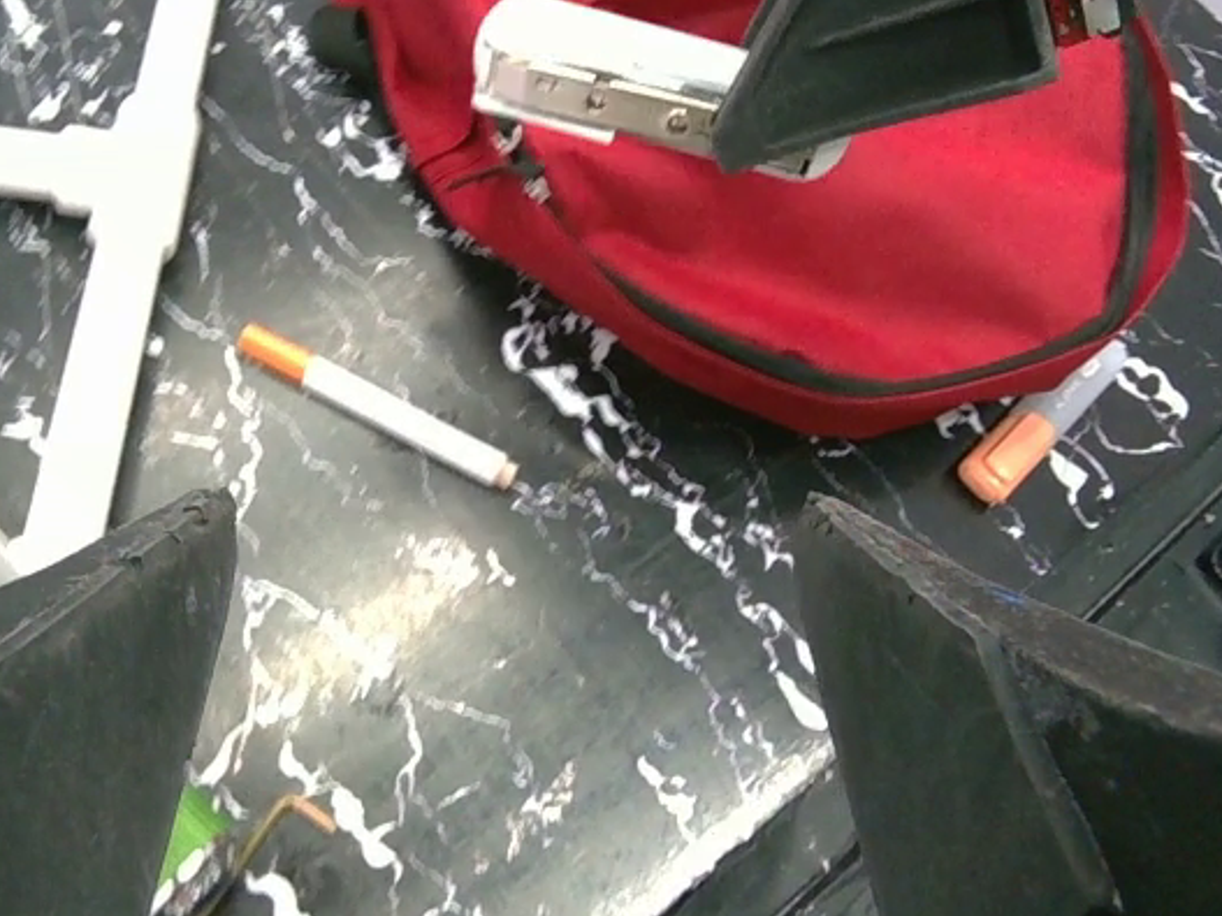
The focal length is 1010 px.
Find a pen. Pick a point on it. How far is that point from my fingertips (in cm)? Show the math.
Where the fingertips would meet: at (511, 516), depth ≈ 14.9 cm
Pen: at (376, 409), depth ≈ 40.0 cm
Ahead = object depth − fingertip depth = 40.0 − 14.9 = 25.1 cm
Right of the fingertips ≈ -5.7 cm
Down from the fingertips ≈ -1.3 cm
Total distance = √(ahead² + right² + down²) = √(25.1² + (-5.7)² + (-1.3)²) = 25.8 cm
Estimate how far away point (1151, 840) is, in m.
0.065
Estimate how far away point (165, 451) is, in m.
0.383
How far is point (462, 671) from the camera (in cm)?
36.7
